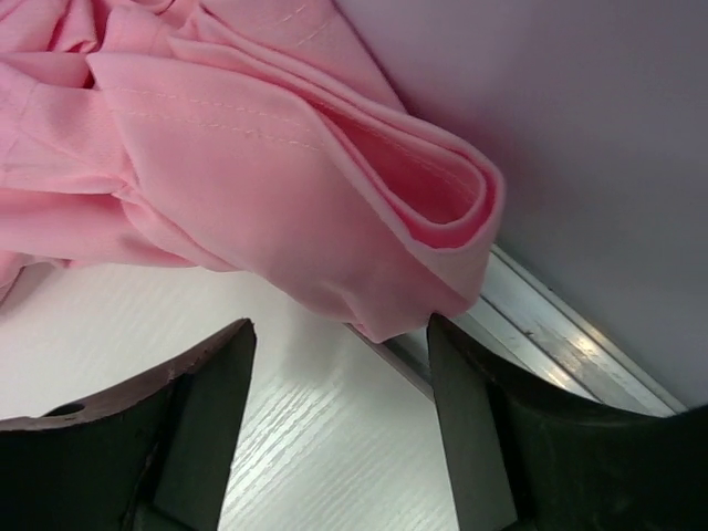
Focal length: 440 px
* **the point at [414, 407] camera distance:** 18 centimetres
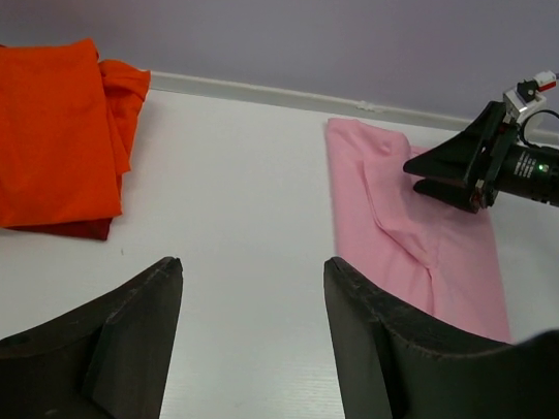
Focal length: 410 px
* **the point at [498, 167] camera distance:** 44 centimetres
